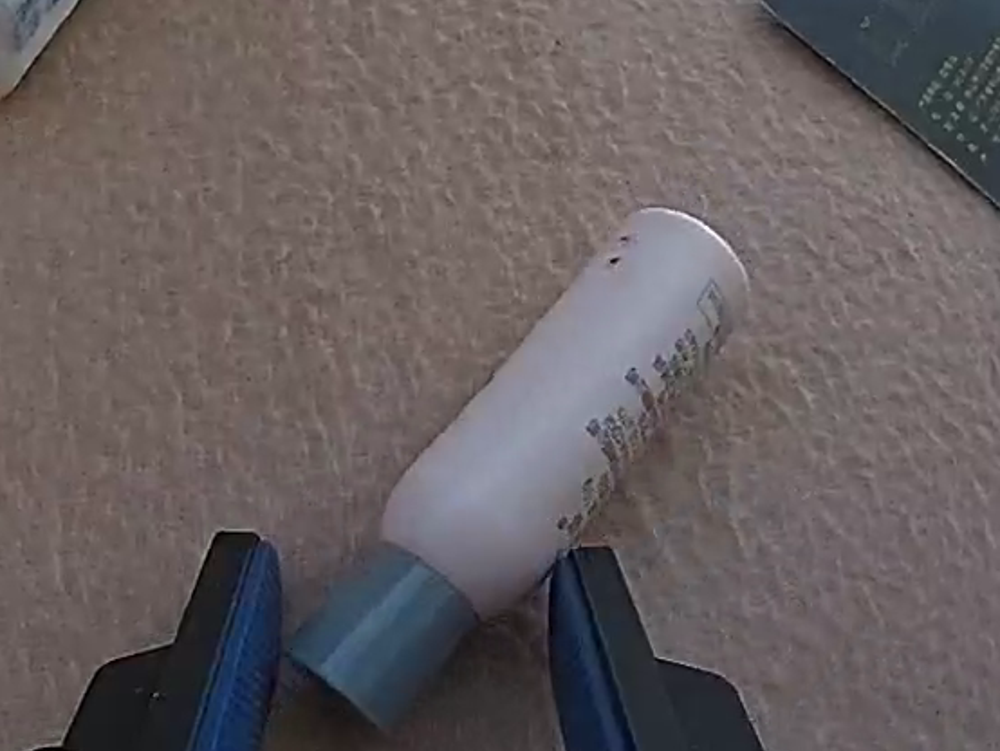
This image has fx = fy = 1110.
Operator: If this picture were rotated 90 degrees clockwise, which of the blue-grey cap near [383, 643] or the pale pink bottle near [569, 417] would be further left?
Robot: The blue-grey cap
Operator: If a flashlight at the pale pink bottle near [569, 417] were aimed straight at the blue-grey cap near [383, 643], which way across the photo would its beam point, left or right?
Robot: Left
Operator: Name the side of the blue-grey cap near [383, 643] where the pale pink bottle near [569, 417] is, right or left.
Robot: Right
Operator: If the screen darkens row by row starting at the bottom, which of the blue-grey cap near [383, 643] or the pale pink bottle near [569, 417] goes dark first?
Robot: The blue-grey cap
